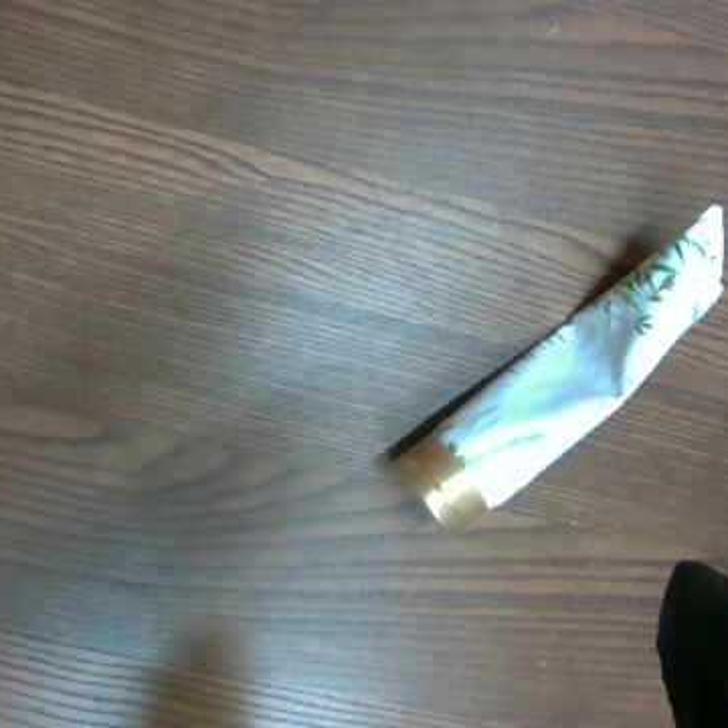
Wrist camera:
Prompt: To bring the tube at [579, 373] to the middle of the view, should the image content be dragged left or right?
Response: Left

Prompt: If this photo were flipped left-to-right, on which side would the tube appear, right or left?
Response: Left

